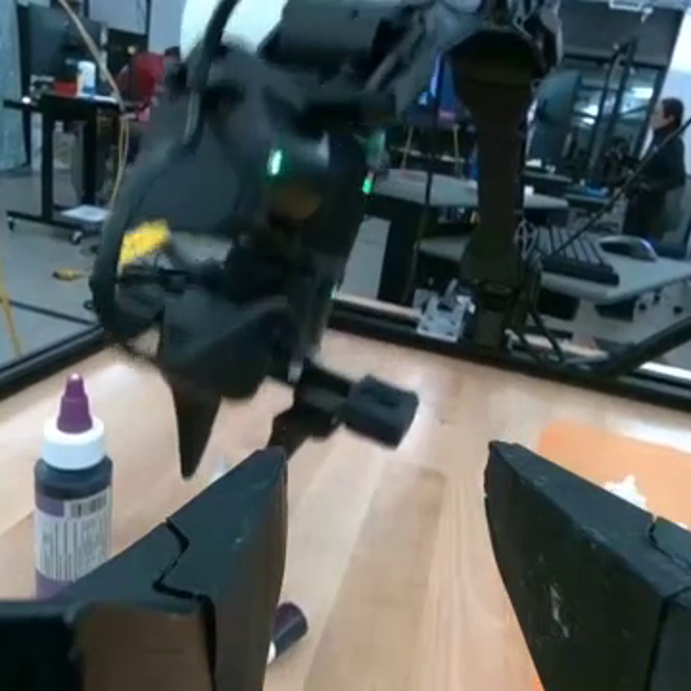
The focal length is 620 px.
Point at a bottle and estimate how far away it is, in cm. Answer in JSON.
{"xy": [73, 473], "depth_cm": 27.7}
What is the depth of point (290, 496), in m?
0.428
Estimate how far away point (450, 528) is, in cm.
41.9
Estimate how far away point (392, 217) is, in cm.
118.5
